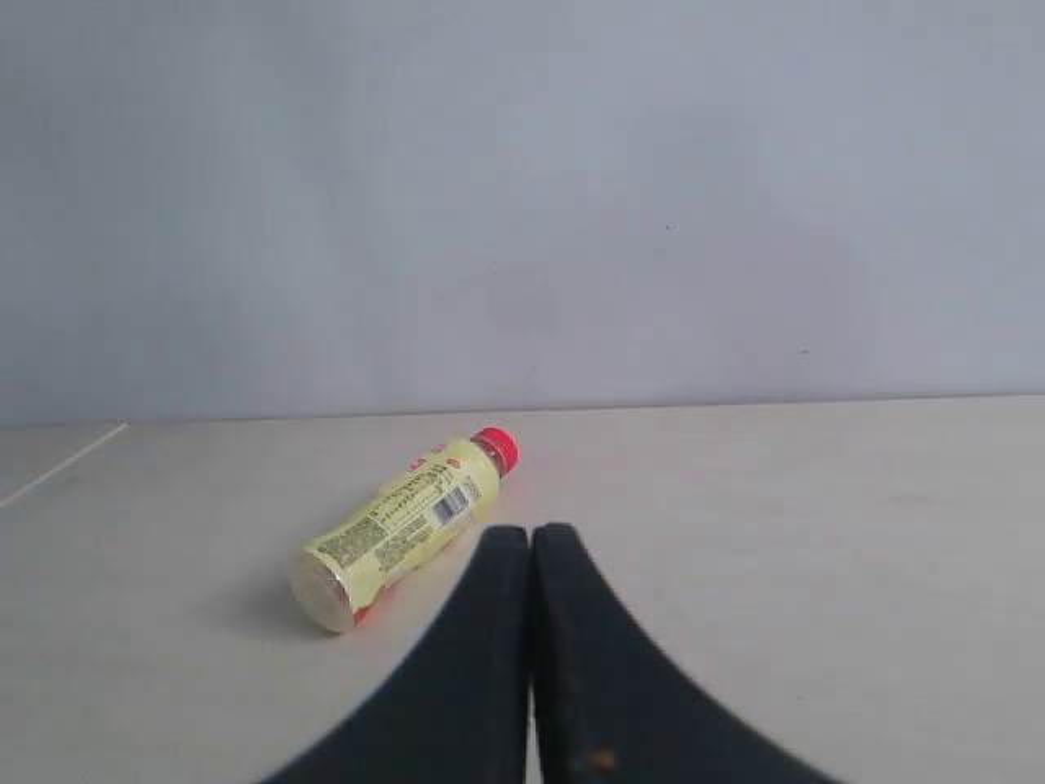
[INFO] the bottle distance from viewpoint: 55.9 centimetres
[INFO] the bottle size along longest axis: 20.2 centimetres
[INFO] the bottle width: 6.1 centimetres
